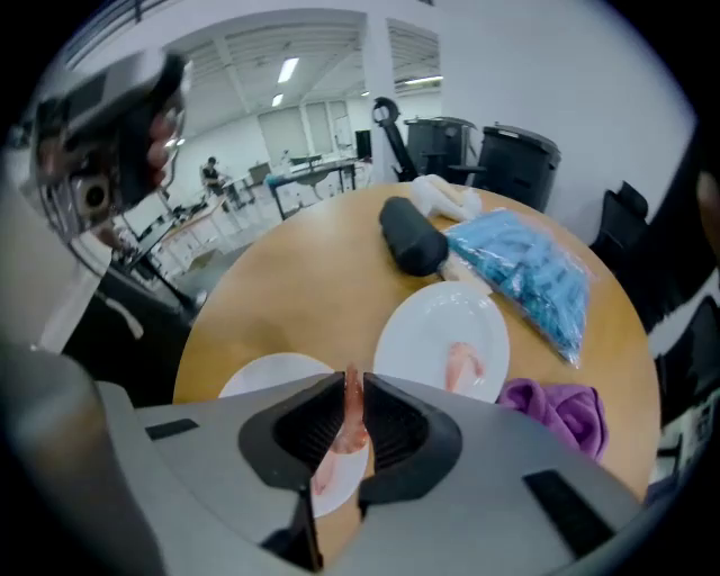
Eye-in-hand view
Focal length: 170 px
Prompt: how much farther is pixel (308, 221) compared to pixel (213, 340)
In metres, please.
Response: 0.180

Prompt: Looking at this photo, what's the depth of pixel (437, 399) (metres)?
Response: 0.068

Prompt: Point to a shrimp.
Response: (351, 419)

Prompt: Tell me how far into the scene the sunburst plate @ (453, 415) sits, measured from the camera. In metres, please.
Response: not in the image

